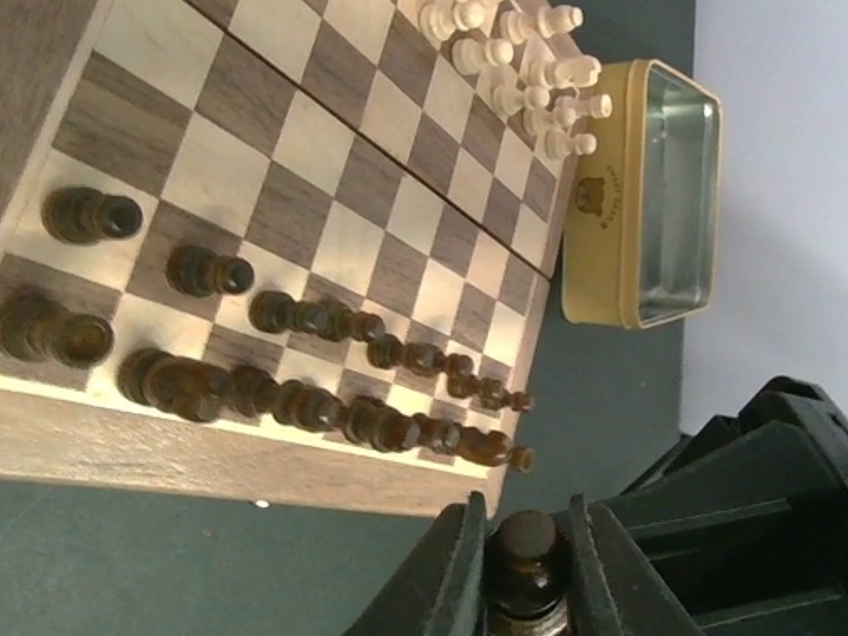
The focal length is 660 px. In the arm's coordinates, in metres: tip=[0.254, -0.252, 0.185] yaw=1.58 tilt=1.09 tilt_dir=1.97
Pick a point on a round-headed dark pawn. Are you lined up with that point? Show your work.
Round-headed dark pawn: pixel (81, 215)
Where the gripper would land, going straight down: (34, 404)
Offset right in the picture ≈ 0.007 m
Offset up in the picture ≈ 0.050 m
Picture right, in the arm's axes = (cos(yaw), sin(yaw)) = (cos(1.58), sin(1.58)) = (-0.009, 1.000)
Picture up, in the arm's axes = (-sin(yaw), cos(yaw)) = (-1.000, -0.009)
Move = offset right × picture right + offset up × picture up = 0.007 × (-0.009, 1.000) + 0.050 × (-1.000, -0.009) = (-0.050, 0.007) m
Goal = tip + move = (0.254, -0.252) + (-0.050, 0.007) = (0.204, -0.245) m
Distance to move = √((-0.050)² + 0.007²) = 0.050 m
Lined up (within 0.02 m)? 0.050 ≥ 0.02, so no
